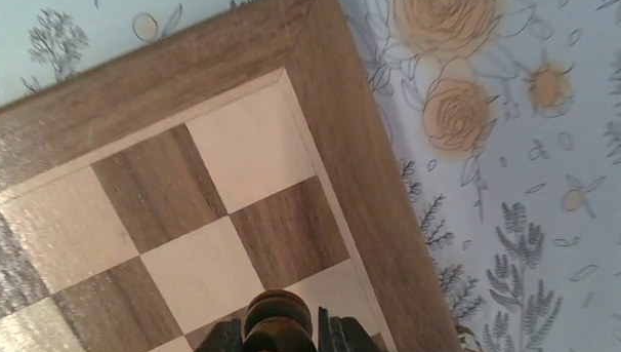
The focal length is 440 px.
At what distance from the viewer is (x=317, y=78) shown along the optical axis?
132mm

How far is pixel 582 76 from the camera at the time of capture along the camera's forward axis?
178 millimetres

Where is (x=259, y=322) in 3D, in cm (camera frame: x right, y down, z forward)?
(-1.2, 3.3, 9.9)

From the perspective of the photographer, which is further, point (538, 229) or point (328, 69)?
point (538, 229)

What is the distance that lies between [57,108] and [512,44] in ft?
0.517

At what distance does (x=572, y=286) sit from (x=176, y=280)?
16.9cm

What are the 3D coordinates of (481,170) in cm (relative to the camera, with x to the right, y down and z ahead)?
(6.7, -0.2, 17.8)

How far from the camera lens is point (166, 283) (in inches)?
5.30

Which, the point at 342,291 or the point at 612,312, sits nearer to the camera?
the point at 342,291

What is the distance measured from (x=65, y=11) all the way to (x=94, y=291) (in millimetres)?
89

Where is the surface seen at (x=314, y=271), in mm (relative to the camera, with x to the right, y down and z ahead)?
(1, 31, 144)

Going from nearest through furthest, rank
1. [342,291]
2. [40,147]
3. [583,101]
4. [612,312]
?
[40,147] < [342,291] < [583,101] < [612,312]

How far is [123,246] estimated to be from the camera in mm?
129

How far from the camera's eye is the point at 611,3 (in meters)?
0.175

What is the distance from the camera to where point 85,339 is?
132 mm

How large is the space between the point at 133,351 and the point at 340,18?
0.400 feet

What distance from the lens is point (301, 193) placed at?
138mm

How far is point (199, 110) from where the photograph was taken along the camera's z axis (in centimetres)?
12.7

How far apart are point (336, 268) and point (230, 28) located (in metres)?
0.082

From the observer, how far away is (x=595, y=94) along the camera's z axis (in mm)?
181

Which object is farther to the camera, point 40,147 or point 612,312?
point 612,312

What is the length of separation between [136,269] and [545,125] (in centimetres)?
16.1

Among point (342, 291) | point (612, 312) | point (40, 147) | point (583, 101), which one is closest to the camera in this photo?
point (40, 147)
